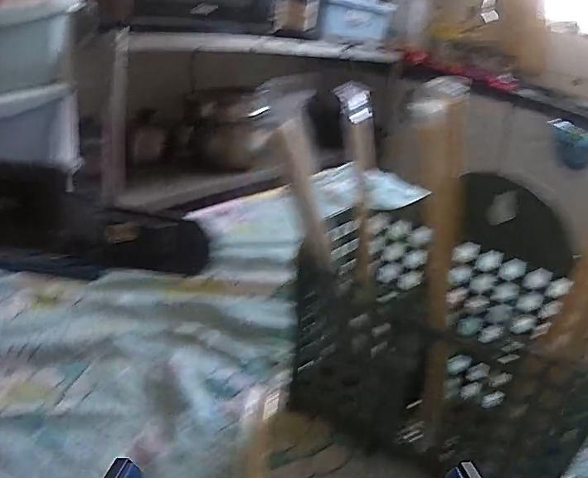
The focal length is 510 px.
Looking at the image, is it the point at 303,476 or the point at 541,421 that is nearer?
the point at 541,421

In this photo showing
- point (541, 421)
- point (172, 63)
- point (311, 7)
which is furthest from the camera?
point (172, 63)

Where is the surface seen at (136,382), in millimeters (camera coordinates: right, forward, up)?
(-105, 318, -93)

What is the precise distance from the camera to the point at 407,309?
0.24 metres

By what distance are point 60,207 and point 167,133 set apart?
1.28 meters

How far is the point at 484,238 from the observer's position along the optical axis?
282mm

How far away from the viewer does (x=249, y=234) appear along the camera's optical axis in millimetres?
567

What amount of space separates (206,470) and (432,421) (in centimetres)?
12.7

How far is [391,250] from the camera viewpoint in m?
0.32

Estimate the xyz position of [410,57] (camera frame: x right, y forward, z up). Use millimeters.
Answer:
(410, 1737, 670)

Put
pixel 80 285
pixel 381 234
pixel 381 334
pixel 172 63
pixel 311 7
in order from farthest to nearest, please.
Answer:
pixel 172 63 > pixel 311 7 > pixel 80 285 > pixel 381 234 > pixel 381 334

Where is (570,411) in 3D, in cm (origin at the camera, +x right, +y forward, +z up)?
(13.1, 20.4, -7.5)

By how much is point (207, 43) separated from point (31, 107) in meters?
0.41

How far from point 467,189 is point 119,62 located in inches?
31.77

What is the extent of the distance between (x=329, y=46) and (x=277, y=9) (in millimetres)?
266

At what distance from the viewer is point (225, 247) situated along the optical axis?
1.719ft

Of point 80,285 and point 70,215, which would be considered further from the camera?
point 80,285

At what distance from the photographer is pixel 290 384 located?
11.98 inches

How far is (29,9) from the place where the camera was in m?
0.71

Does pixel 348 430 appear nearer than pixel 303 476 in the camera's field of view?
No

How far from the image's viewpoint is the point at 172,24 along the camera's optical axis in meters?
0.97

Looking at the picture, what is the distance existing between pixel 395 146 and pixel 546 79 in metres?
0.81

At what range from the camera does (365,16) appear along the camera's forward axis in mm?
1607
